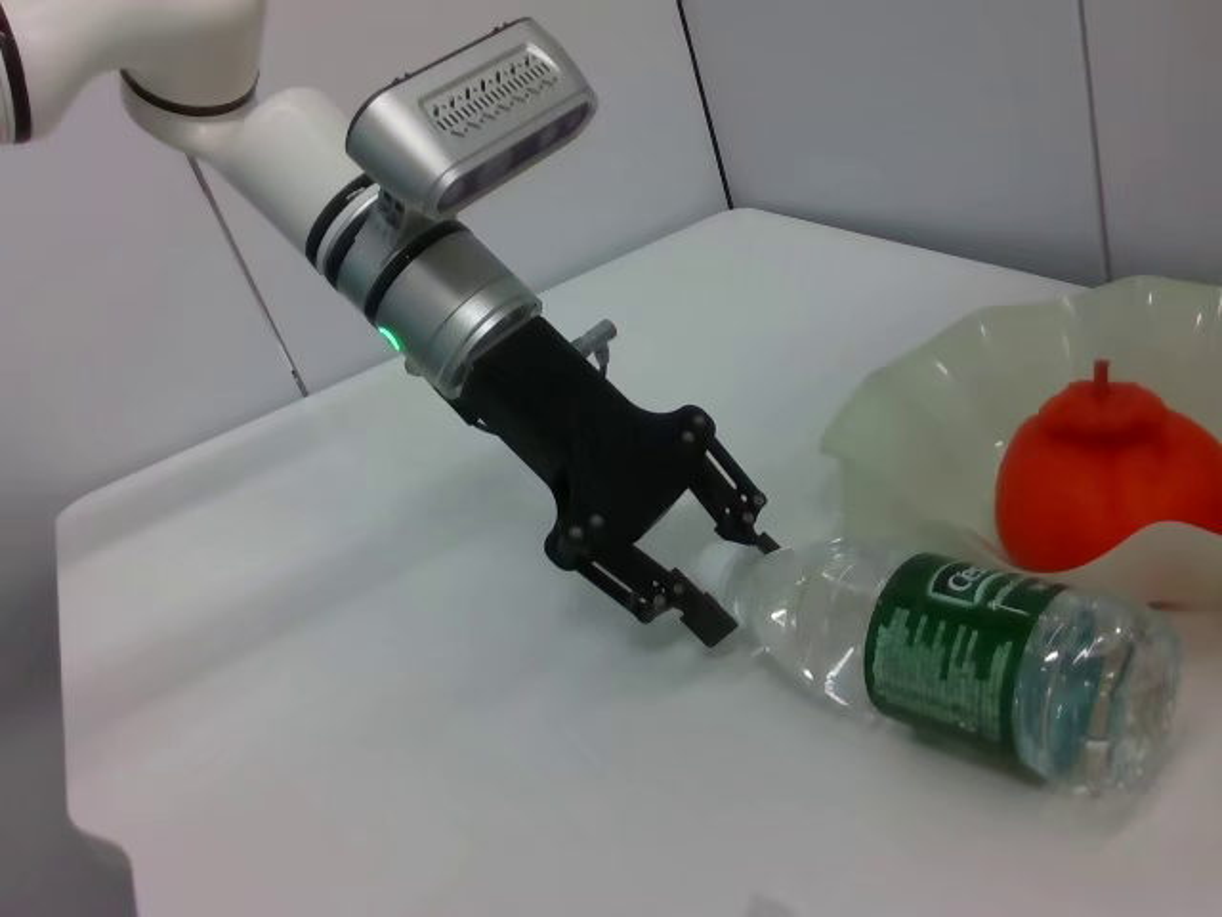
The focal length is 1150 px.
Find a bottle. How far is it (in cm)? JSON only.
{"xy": [1041, 673], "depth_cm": 34.4}
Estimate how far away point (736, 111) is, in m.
0.954
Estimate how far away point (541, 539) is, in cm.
60.9
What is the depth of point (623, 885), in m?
0.391
